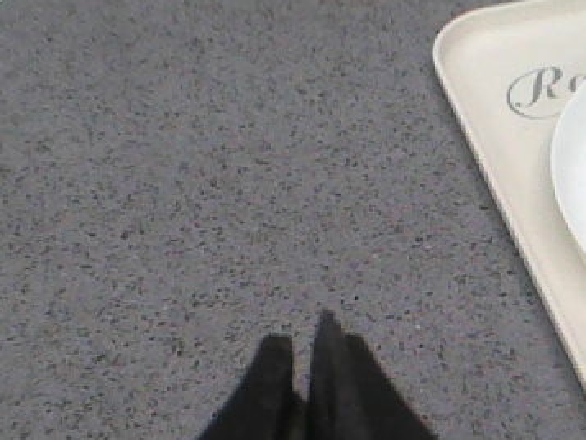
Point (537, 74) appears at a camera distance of 14.9 inches.
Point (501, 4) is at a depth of 16.7 inches.
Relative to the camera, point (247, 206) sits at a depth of 13.6 inches.
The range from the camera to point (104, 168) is 14.5 inches.
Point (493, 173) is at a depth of 12.8 inches.
